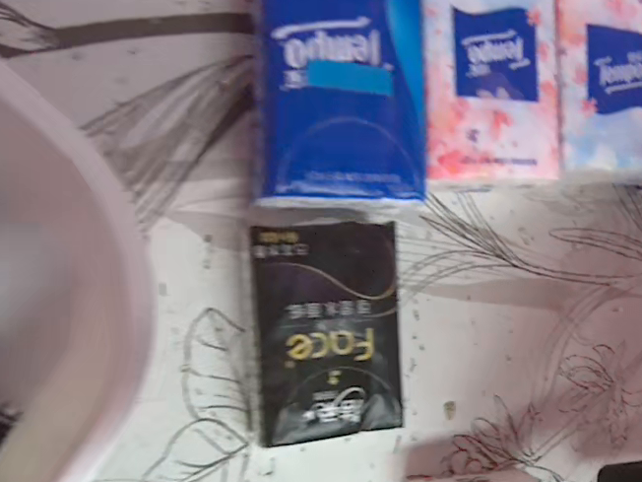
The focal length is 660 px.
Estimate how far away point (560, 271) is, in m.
0.261
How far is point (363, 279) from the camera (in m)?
0.205
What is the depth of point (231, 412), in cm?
21.2
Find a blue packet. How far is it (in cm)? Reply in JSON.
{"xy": [342, 24], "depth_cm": 19.4}
